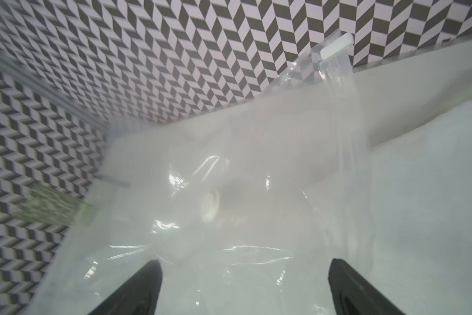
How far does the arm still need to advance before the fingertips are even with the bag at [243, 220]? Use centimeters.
About 15.3 cm.
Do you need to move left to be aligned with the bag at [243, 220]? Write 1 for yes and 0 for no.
0
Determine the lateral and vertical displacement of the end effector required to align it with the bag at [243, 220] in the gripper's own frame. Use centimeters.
Right by 2.6 cm / down by 12.1 cm.
